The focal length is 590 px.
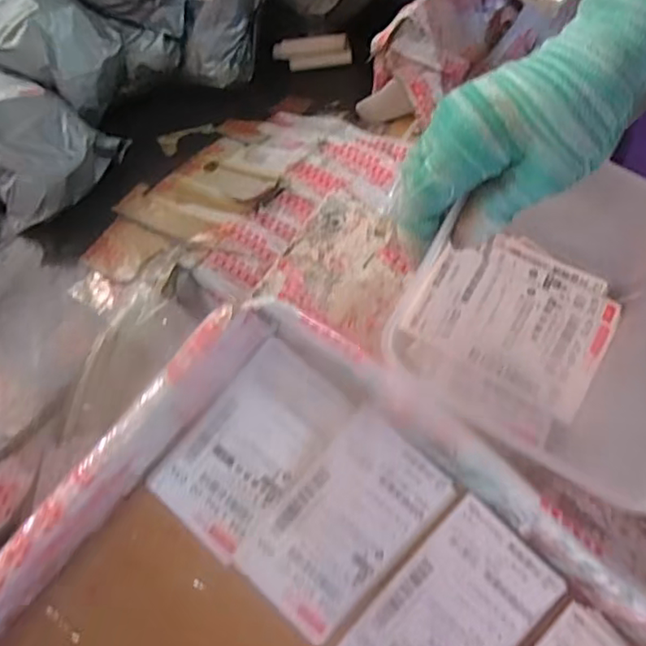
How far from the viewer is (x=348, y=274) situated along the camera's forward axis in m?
0.457

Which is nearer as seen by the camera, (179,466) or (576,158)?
(576,158)

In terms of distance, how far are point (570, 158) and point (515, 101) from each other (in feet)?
0.119

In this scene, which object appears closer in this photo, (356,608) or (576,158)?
(576,158)

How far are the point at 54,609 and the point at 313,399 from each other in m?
0.220

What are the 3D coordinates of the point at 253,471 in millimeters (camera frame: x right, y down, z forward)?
(-47, 100, 422)

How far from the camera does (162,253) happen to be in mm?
521

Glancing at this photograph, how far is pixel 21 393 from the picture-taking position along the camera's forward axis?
0.460m

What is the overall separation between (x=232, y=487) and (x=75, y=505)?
0.404 feet

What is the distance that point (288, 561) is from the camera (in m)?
0.410

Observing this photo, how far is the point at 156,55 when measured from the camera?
2.097 feet

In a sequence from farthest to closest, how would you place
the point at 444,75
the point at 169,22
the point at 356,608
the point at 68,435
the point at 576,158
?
1. the point at 169,22
2. the point at 444,75
3. the point at 68,435
4. the point at 356,608
5. the point at 576,158

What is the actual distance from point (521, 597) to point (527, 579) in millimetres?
12

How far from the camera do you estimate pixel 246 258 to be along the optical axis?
0.518 meters

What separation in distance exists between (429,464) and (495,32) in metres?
0.441

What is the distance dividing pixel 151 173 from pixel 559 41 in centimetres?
44.5

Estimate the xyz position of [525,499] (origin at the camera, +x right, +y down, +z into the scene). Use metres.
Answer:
(0.116, 0.099, 0.351)

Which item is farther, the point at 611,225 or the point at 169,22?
the point at 169,22

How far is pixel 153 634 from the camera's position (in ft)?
1.402

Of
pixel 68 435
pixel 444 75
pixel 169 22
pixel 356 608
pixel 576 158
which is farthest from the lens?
pixel 169 22

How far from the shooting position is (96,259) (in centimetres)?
52.9

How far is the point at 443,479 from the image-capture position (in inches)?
15.98

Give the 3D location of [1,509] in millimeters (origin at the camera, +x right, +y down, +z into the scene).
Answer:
(-222, 126, 432)
